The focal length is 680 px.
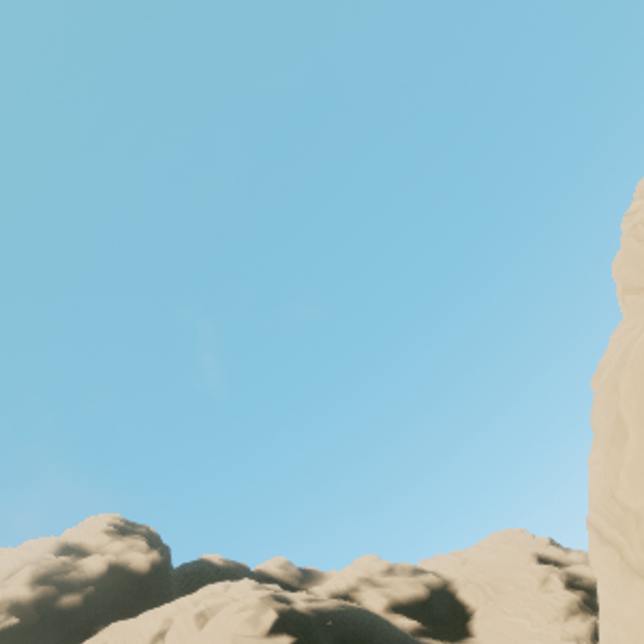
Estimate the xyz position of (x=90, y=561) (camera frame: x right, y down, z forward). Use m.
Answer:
(-26.52, 27.52, 72.76)

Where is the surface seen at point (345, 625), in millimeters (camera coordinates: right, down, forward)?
(2068, 27547, 58218)

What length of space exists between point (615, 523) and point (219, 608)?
125 feet

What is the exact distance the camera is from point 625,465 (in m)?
29.2

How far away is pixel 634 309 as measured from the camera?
37.6 m

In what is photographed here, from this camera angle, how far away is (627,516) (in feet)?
95.8

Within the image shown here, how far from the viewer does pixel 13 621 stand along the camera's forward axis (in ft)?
196

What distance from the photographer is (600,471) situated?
101 ft

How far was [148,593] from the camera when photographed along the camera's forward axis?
241 feet

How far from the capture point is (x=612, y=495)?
29711 millimetres

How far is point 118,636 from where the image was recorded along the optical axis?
56382mm

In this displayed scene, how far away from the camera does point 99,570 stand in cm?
7162

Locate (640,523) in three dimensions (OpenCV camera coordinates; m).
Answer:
(13.10, 8.55, 28.52)
